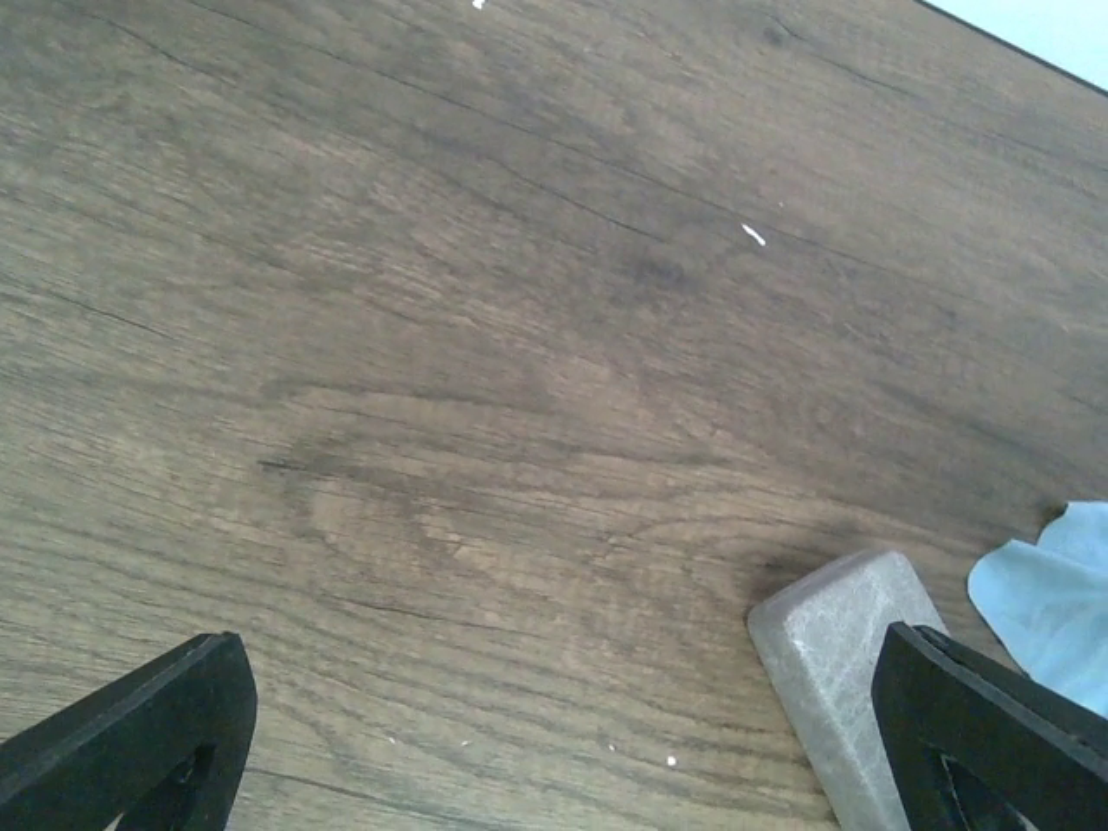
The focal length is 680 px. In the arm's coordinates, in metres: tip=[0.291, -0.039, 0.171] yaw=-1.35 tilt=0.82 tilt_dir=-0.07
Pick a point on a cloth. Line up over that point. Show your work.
Cloth: at (1053, 598)
Where the gripper would land: (436, 665)
Offset right in the picture: about 0.299 m
Offset up in the picture: about 0.026 m
Picture right, in the arm's axes = (cos(yaw), sin(yaw)) = (cos(-1.35), sin(-1.35)) = (0.219, -0.976)
Picture up, in the arm's axes = (-sin(yaw), cos(yaw)) = (0.976, 0.219)
Move = offset right * picture right + offset up * picture up = 0.299 * (0.219, -0.976) + 0.026 * (0.976, 0.219) = (0.091, -0.286) m
Goal = tip + move = (0.291, -0.039) + (0.091, -0.286) = (0.382, -0.325) m
Length of the move = sqrt(0.091^2 + (-0.286)^2) = 0.300 m
Lined up already (within 0.02 m)? 0.300 >= 0.02, so no
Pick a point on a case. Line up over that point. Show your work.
Case: at (840, 667)
Where the gripper would land: (436, 665)
Offset right in the picture: about 0.144 m
Offset up in the picture: about -0.004 m
Picture right, in the arm's axes = (cos(yaw), sin(yaw)) = (cos(-1.35), sin(-1.35)) = (0.219, -0.976)
Picture up, in the arm's axes = (-sin(yaw), cos(yaw)) = (0.976, 0.219)
Move = offset right * picture right + offset up * picture up = 0.144 * (0.219, -0.976) + (-0.004) * (0.976, 0.219) = (0.028, -0.141) m
Goal = tip + move = (0.291, -0.039) + (0.028, -0.141) = (0.319, -0.180) m
Length of the move = sqrt(0.028^2 + (-0.141)^2) = 0.144 m
Lined up already (within 0.02 m)? 0.144 >= 0.02, so no
